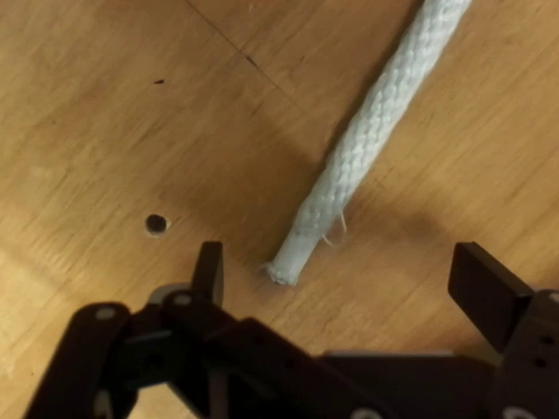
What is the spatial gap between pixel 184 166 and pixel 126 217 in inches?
1.35

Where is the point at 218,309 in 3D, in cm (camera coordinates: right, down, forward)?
(-1.6, 2.6, 11.0)

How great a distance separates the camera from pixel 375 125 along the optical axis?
177 millimetres

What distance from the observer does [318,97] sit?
184 millimetres

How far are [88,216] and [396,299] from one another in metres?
0.147

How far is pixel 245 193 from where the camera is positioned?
18.8cm

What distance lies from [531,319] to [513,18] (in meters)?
0.142

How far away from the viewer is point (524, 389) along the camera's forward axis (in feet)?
0.252

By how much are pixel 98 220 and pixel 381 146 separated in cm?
12.6

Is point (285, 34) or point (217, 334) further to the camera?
point (285, 34)

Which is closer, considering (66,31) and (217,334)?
(217,334)

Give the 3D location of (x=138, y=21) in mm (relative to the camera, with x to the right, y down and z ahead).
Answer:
(-57, -76, 170)

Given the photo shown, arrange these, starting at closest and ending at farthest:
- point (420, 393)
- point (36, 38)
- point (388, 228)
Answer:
point (420, 393) < point (36, 38) < point (388, 228)

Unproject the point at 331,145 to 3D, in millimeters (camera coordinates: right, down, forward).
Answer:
(22, -28, 188)

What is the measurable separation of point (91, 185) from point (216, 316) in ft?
0.348

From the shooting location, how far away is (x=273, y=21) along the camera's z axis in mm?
176

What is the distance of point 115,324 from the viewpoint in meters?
0.101

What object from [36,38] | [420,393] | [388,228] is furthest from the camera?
[388,228]

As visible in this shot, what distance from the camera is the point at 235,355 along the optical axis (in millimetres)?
86

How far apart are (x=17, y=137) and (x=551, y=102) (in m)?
0.231

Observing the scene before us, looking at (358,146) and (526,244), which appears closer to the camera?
(358,146)

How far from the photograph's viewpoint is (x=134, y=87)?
17.4 centimetres

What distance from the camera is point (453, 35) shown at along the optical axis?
0.185 meters
